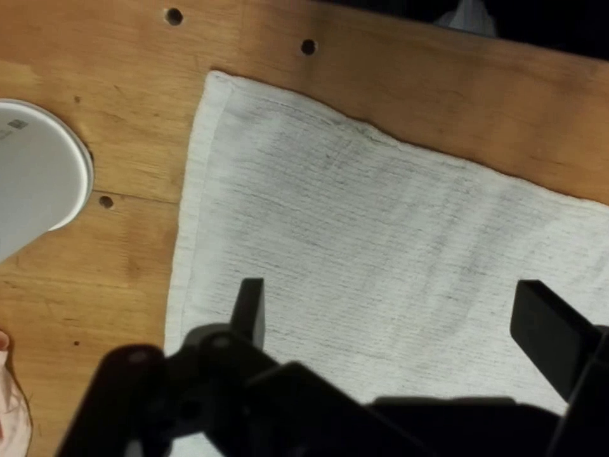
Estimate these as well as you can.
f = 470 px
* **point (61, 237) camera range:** 0.341 m.
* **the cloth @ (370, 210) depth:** 0.330 m.
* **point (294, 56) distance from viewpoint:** 0.283 m.
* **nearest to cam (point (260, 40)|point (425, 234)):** Point (260, 40).
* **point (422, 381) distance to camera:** 0.402 m.
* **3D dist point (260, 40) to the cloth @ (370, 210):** 0.133 m.
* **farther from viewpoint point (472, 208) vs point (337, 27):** Point (472, 208).
